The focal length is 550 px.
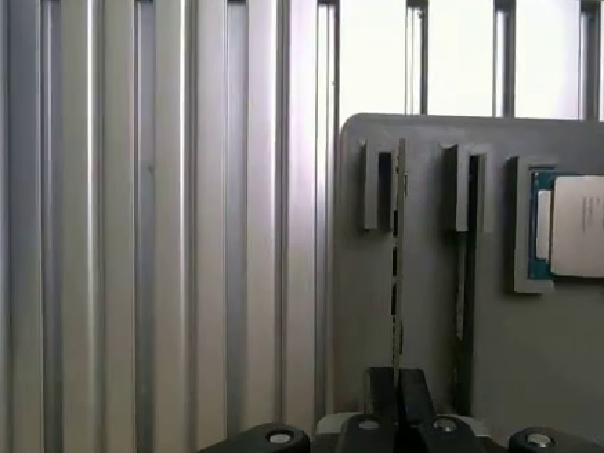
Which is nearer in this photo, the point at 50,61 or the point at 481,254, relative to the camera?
the point at 481,254

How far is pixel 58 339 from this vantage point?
0.249m

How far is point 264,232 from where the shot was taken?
0.244 m

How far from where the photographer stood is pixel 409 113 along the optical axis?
234 millimetres

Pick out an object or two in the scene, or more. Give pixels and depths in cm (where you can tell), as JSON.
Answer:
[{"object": "ram", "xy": [395, 254]}, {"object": "grey holder", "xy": [571, 363], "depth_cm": 22.8}]

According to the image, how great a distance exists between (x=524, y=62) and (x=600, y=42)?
0.037 m

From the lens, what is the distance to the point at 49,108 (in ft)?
0.818

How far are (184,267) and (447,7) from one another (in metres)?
0.165

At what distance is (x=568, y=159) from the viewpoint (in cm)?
22.9

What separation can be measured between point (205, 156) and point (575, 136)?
164mm

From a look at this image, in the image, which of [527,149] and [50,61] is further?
[50,61]

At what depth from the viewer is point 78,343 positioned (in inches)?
9.72

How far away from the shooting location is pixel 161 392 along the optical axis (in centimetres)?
24.6

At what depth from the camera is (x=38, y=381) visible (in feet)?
0.811

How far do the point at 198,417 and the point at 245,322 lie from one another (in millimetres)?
47

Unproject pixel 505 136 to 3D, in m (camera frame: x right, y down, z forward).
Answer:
(0.088, -0.039, 0.231)

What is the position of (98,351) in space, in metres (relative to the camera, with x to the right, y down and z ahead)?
(-0.090, 0.056, 0.248)
